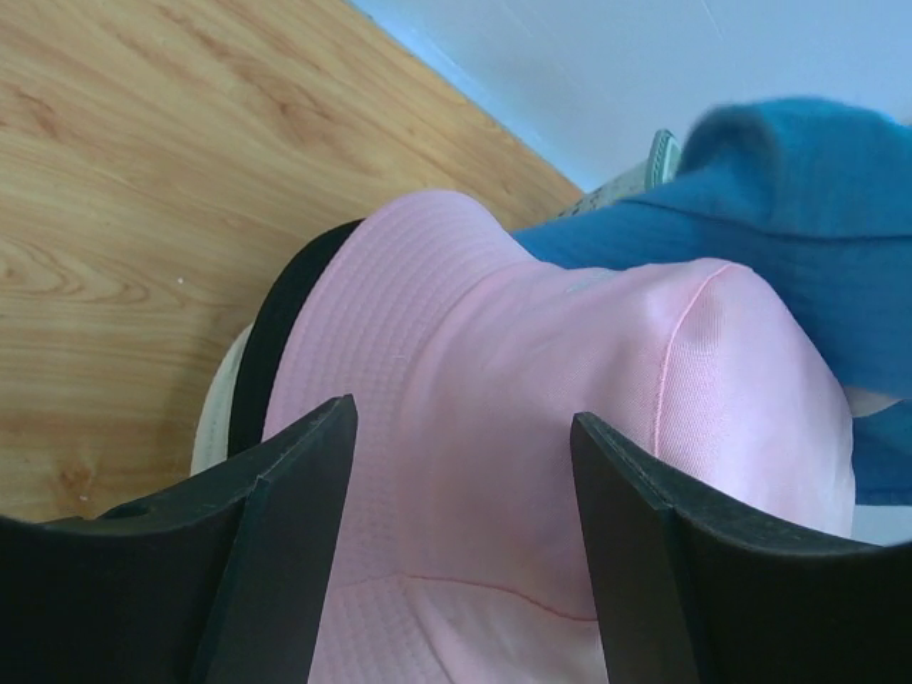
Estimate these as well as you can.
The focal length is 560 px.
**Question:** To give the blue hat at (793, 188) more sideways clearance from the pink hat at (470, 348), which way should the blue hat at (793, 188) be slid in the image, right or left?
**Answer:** right

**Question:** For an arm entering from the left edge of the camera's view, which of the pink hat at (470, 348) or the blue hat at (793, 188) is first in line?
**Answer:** the pink hat

